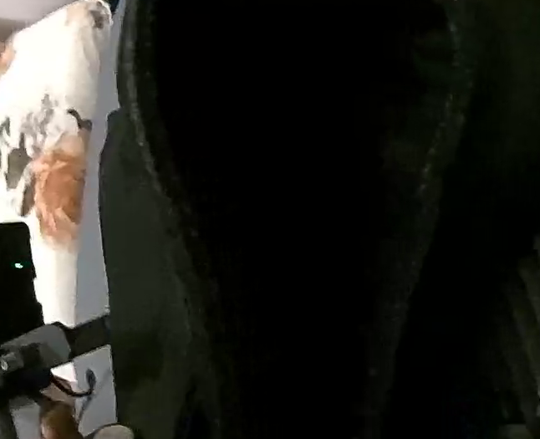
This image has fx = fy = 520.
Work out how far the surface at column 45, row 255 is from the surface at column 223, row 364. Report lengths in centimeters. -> 75.5 cm
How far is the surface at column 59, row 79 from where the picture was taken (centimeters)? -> 76.3 cm
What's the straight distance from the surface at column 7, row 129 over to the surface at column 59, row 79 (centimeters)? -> 18.1 cm
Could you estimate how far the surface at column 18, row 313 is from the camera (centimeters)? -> 30.5 cm
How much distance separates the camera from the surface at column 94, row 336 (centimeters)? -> 30.7 cm
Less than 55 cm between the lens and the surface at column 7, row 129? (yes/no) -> No
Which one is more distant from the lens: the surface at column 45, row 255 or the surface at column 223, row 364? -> The surface at column 45, row 255
